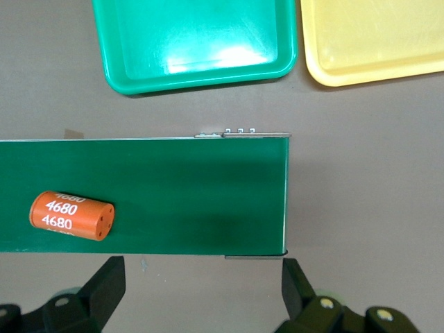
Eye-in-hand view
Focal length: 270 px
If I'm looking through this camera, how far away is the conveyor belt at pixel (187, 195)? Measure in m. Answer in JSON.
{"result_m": 0.330}
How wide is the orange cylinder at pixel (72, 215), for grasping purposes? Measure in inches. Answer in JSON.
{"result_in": 1.7}
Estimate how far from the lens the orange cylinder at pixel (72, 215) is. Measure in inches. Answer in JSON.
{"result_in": 12.0}
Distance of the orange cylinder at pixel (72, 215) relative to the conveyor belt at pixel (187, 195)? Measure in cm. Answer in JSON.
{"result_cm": 13.3}
